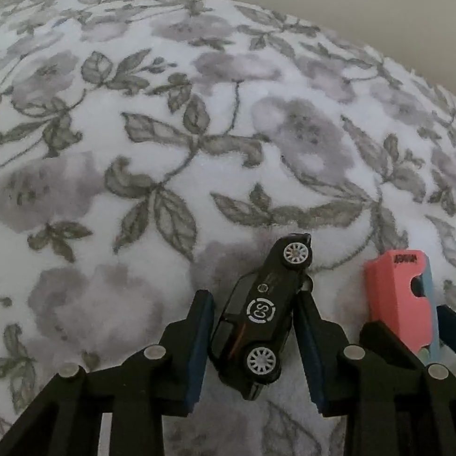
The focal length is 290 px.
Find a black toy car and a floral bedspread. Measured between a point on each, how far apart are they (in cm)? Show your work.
Black toy car: pixel (252, 329), depth ≈ 10.1 cm
Floral bedspread: pixel (86, 158), depth ≈ 13.5 cm
Difference in the image plane ≈ 11.7 cm
Depth difference = 13.5 - 10.1 = 3.4 cm
Distance = sqrt(difference in the image plane^2 + depth difference^2) = sqrt(11.7^2 + 3.4^2) = 12.2 cm
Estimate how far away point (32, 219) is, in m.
0.120
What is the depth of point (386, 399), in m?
0.057
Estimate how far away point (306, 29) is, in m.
0.256
